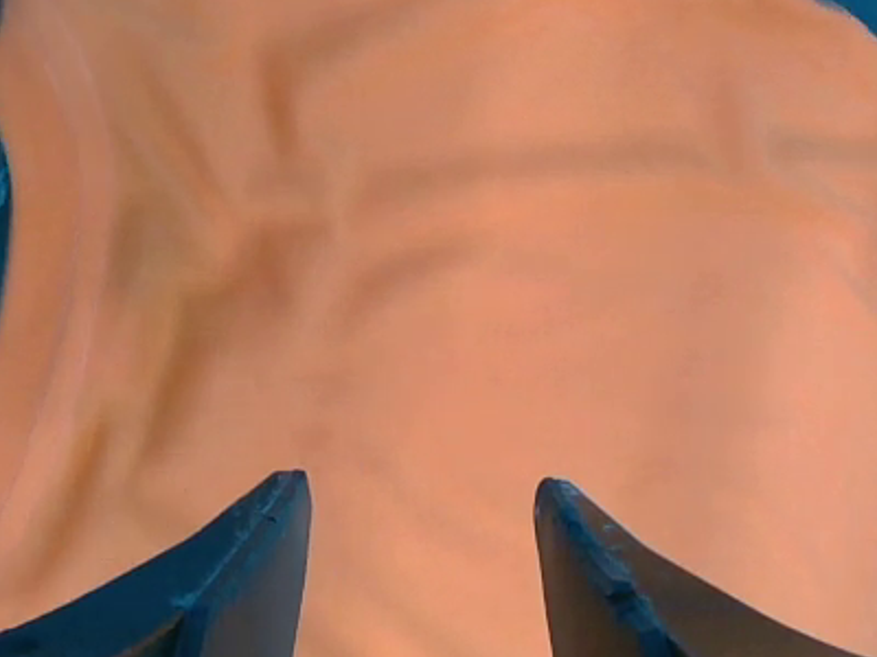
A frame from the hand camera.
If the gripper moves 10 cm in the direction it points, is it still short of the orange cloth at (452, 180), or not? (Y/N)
Y
